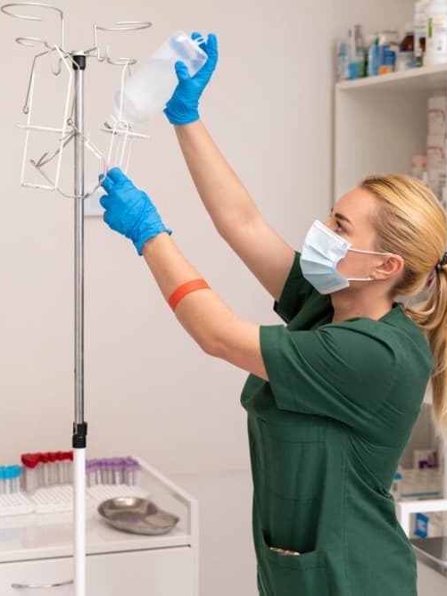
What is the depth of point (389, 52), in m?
2.80
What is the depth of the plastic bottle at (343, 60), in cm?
298.0
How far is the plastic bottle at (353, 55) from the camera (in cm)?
293.2
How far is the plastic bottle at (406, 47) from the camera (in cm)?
274.4
